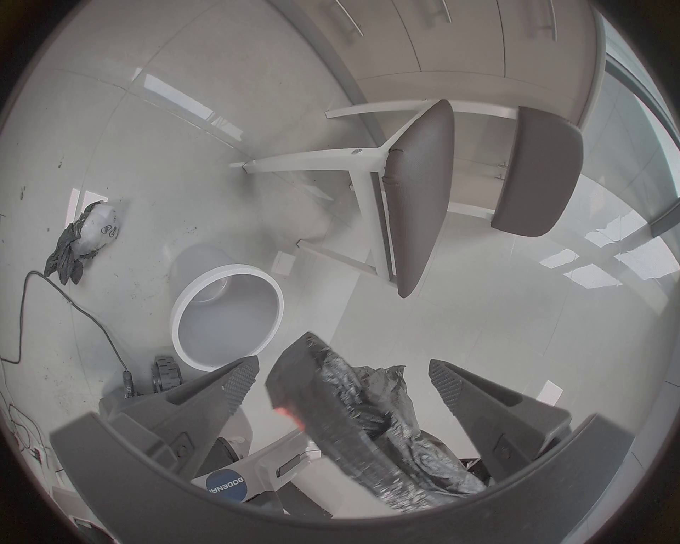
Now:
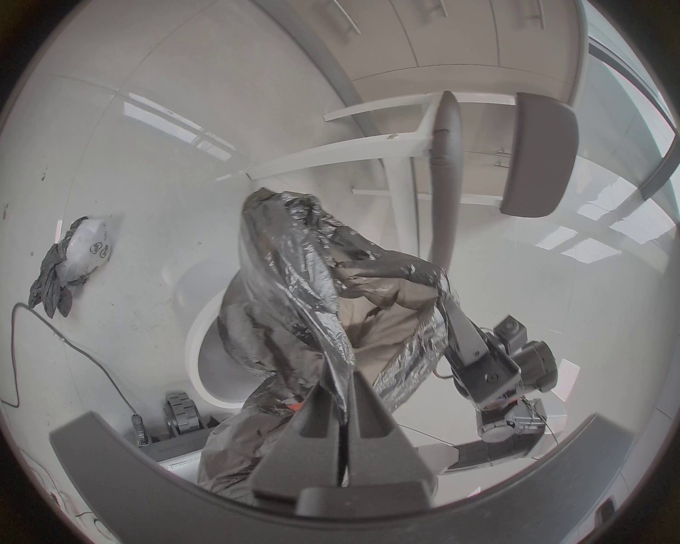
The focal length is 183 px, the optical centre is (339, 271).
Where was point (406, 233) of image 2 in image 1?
[375, 238]
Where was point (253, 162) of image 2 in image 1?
[250, 156]
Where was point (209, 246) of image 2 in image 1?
[203, 231]
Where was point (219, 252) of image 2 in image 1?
[212, 237]
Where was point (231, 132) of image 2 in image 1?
[230, 128]
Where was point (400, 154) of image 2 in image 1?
[361, 168]
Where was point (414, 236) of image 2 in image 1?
[381, 243]
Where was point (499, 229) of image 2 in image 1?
[494, 242]
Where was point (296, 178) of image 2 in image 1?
[292, 172]
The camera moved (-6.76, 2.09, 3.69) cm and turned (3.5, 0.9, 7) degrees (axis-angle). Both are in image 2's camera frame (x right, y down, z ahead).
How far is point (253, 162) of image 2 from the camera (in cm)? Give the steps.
Match in image 1: (250, 156)
Lens distortion: too large to triangulate
Depth ≈ 39.5 cm
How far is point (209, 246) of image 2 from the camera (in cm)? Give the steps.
Match in image 1: (203, 231)
Lens distortion: too large to triangulate
Depth ≈ 36.6 cm
